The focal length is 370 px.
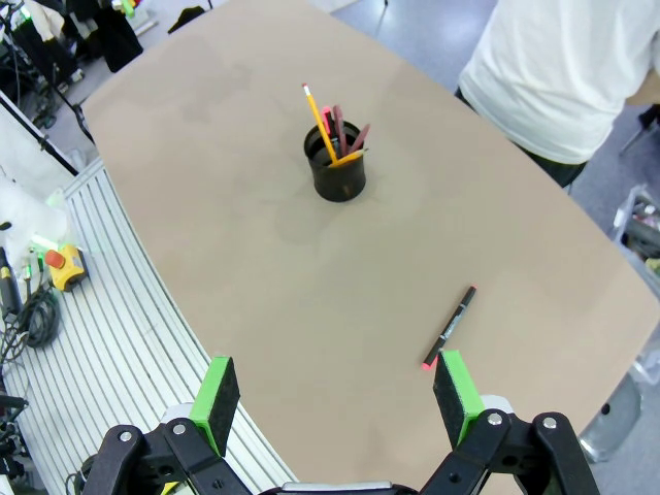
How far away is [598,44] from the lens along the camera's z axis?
413 mm

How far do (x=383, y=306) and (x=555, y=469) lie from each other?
442 mm

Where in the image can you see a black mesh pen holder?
(339, 168)

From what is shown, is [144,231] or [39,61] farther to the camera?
[39,61]

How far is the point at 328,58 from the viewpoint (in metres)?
0.691

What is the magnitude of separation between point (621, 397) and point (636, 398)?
66mm

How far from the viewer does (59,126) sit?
2.052 m

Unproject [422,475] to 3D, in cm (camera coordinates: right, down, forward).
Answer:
(12.2, 29.0, 42.6)

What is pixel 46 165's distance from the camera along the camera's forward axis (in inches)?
40.37

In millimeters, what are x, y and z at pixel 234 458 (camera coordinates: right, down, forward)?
(-168, 356, 581)

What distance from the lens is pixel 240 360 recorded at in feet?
1.664

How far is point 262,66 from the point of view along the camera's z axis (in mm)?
705

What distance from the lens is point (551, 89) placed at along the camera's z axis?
1.735 ft

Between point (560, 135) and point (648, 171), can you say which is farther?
point (648, 171)

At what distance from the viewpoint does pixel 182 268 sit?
566 mm

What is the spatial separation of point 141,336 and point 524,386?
2.239ft

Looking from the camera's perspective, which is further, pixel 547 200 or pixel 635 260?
pixel 635 260

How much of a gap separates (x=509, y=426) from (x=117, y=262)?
2.731 feet
